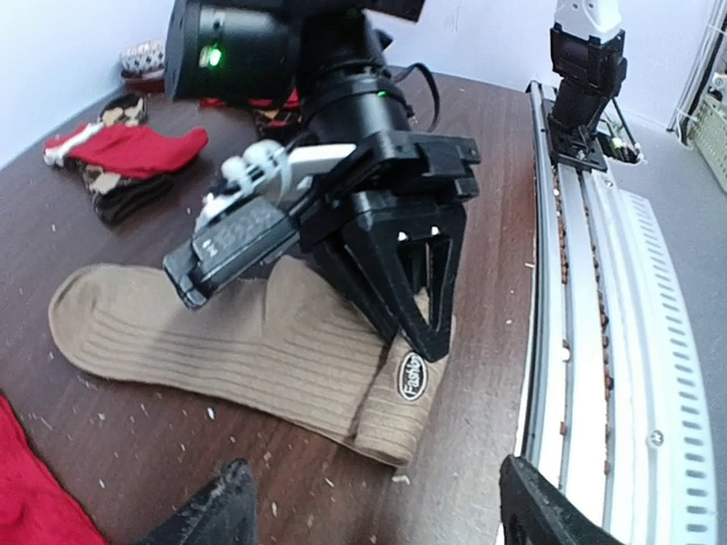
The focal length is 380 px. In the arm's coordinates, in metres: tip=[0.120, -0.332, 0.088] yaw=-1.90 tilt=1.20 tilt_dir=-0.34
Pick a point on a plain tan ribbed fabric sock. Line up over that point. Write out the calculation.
Plain tan ribbed fabric sock: pixel (281, 346)
Spot straight below the gripper: (372, 520)
Error right in the picture ≈ -0.051 m
Error up in the picture ≈ 0.088 m
Picture right, in the arm's axes = (cos(yaw), sin(yaw)) = (cos(-1.90), sin(-1.90)) = (-0.323, -0.946)
Picture up, in the arm's axes = (-sin(yaw), cos(yaw)) = (0.946, -0.323)
Move = error right × picture right + error up × picture up = -0.051 × (-0.323, -0.946) + 0.088 × (0.946, -0.323) = (0.100, 0.020) m
Target = tip + move = (0.120, -0.332) + (0.100, 0.020) = (0.220, -0.312) m
Distance to move = √(0.100² + 0.020²) = 0.102 m
Lined up already (within 0.02 m)? 0.102 ≥ 0.02, so no
